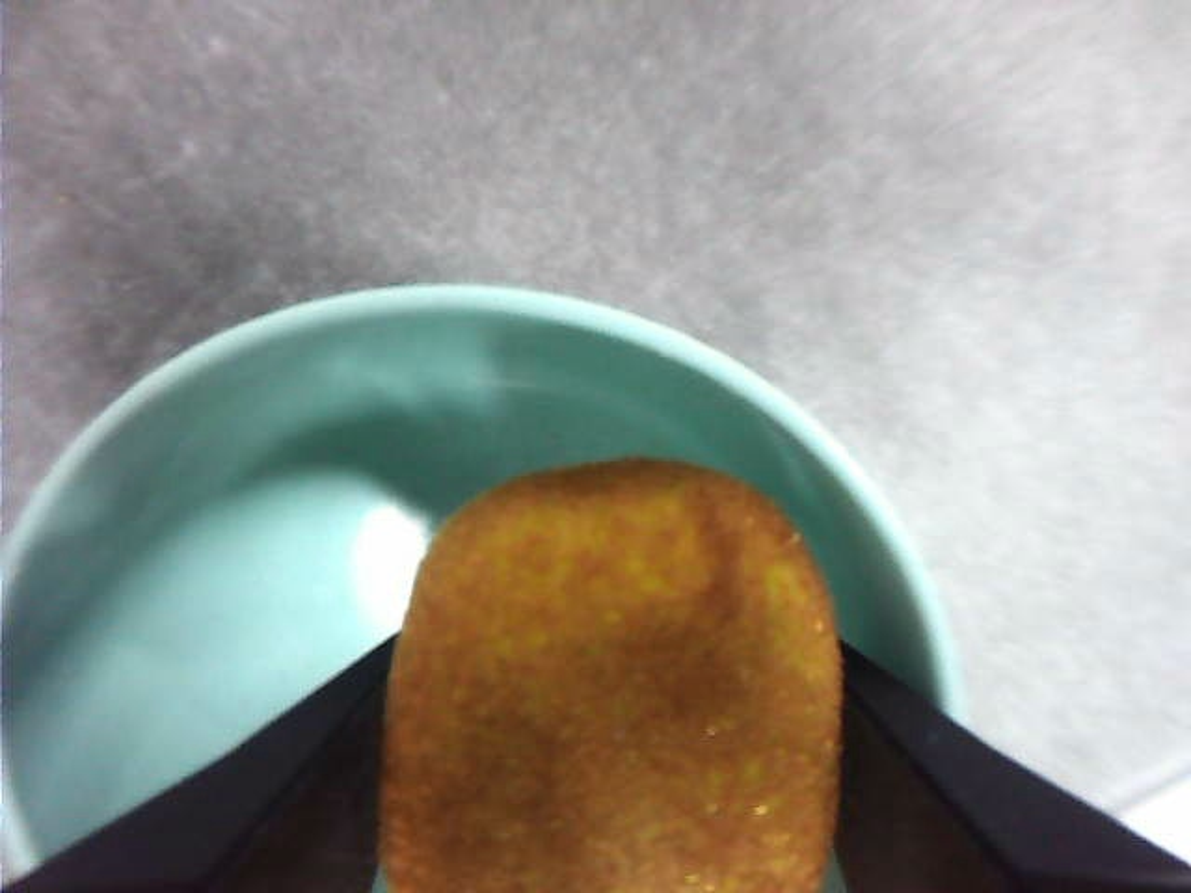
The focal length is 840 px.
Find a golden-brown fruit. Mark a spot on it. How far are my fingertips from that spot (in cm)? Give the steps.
Where the fingertips would meet: at (616, 650), depth ~ 12.3 cm
Golden-brown fruit: at (615, 707), depth ~ 8.2 cm
Ahead = object depth - fingertip depth = 8.2 - 12.3 = -4.1 cm
Right of the fingertips ~ 0.0 cm
Down from the fingertips ~ -0.4 cm
Total distance = sqrt(ahead**2 + right**2 + down**2) = sqrt((-4.1)**2 + 0.0**2 + (-0.4)**2) = 4.1 cm
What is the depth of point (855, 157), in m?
0.143
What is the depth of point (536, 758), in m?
0.082
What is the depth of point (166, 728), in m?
0.126
